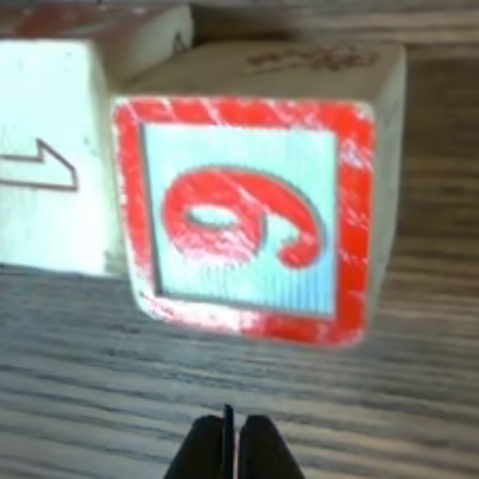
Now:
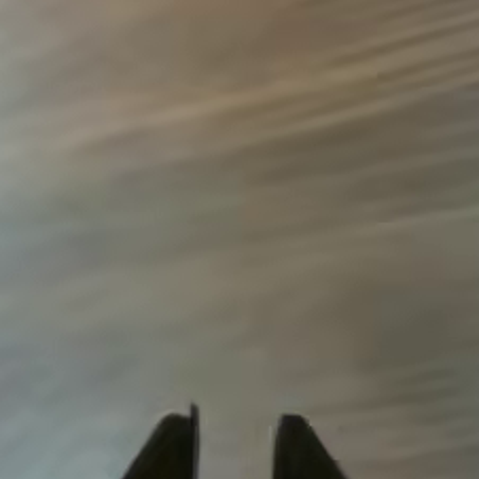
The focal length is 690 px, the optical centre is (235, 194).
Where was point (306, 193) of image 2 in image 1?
out of view
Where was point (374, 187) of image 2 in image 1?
out of view
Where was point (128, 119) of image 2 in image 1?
out of view
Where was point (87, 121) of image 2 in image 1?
out of view
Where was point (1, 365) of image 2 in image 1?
out of view
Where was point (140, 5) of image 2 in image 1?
out of view
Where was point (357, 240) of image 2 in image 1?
out of view
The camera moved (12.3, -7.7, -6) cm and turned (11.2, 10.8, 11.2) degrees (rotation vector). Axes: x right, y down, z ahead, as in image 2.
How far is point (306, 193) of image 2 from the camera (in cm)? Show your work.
In image 1: out of view, so can't triangulate
Depth ≈ 12.9 cm
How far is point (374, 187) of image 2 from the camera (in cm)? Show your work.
In image 1: out of view, so can't triangulate
Depth ≈ 12.7 cm
